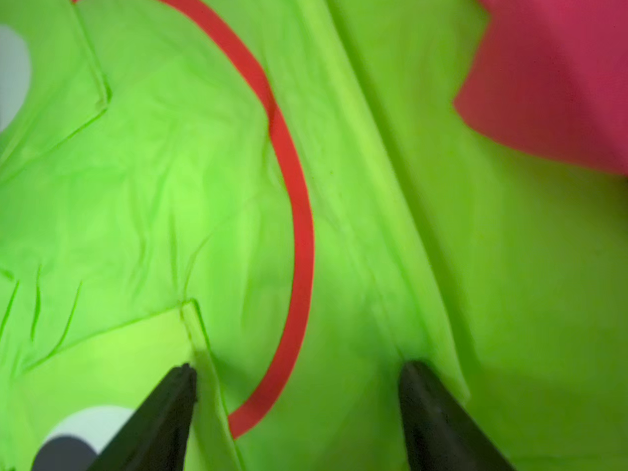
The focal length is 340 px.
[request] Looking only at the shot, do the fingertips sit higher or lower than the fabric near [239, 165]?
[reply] lower
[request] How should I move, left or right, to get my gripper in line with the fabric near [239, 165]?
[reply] left
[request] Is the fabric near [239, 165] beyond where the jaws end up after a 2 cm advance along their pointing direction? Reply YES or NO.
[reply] YES
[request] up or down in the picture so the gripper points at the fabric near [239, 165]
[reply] up
